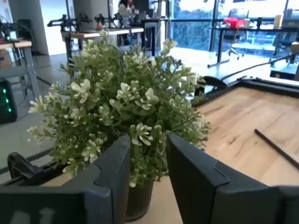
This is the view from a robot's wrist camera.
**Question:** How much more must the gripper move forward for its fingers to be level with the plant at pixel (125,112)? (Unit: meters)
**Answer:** 0.079 m

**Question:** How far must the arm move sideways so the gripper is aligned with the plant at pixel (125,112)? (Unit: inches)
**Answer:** 0.5 in to the left

